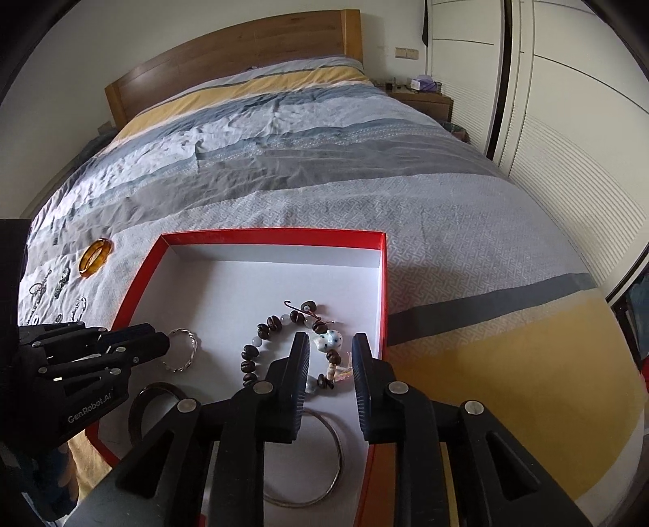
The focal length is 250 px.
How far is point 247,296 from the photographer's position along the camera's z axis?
19.2cm

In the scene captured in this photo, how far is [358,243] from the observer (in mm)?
175

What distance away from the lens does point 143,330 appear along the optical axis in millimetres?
152

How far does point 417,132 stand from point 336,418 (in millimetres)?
476

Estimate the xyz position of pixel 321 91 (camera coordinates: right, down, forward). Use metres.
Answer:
(-0.036, -0.720, 0.783)

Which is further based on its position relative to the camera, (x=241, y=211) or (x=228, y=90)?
(x=228, y=90)

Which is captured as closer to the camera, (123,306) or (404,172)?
(123,306)

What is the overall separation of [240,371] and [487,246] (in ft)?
0.781

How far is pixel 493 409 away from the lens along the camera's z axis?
11.8 cm

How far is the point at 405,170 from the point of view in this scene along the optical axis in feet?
0.972

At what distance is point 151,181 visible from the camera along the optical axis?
0.391m

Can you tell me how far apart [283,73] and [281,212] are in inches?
47.79

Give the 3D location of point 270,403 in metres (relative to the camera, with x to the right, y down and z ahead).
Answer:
(-0.020, 0.042, 0.073)

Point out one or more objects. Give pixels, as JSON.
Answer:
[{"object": "thin metal bangle", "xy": [337, 454]}, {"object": "wooden headboard", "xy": [243, 53]}, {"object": "dark bangle", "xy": [136, 418]}, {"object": "twisted silver bangle", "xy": [191, 345]}, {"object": "beaded bracelet", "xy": [253, 354]}, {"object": "amber bangle", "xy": [95, 258]}]

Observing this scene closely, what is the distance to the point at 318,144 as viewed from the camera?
38.1 centimetres

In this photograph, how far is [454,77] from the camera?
1002 millimetres

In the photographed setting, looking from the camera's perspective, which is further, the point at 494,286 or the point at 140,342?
the point at 494,286

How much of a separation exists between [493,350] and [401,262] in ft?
0.330
